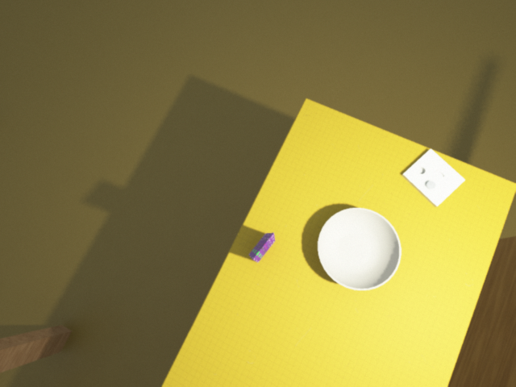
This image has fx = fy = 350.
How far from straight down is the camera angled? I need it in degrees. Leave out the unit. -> 14
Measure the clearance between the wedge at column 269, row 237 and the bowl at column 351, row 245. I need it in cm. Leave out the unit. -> 9.8
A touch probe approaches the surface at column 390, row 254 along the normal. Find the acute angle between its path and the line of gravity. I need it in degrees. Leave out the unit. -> 54
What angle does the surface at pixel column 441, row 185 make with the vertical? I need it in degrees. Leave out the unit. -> 90
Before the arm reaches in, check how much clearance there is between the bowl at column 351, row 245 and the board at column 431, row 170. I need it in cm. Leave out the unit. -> 13.0
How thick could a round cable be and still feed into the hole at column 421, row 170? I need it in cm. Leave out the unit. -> 1.9
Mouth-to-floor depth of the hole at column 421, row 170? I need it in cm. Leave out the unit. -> 1.1
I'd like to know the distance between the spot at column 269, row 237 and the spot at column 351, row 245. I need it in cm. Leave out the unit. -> 24.3
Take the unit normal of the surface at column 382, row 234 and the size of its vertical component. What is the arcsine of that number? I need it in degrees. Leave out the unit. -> 42
